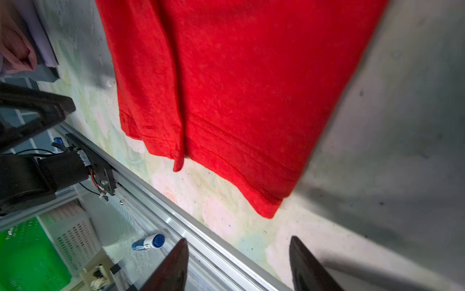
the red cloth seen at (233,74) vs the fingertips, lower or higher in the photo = higher
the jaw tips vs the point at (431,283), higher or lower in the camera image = higher
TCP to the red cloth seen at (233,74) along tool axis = 5 centimetres
